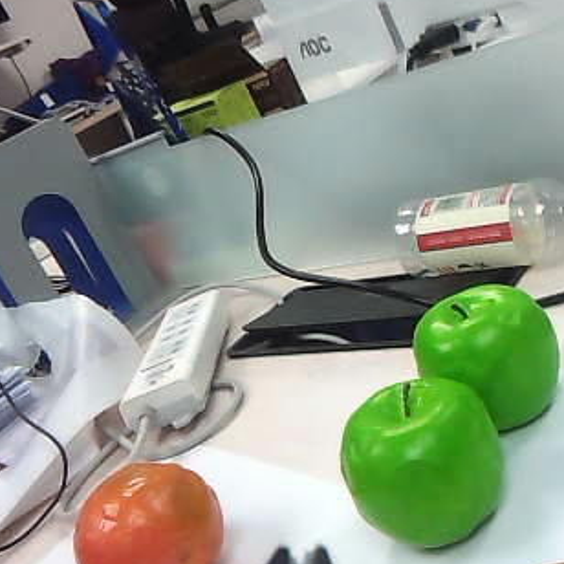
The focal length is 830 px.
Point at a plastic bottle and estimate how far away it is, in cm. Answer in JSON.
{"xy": [522, 222], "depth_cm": 61.8}
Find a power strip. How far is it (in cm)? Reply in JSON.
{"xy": [173, 381], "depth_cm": 63.0}
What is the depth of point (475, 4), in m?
0.78
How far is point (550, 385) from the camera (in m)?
0.46
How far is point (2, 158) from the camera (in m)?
0.86
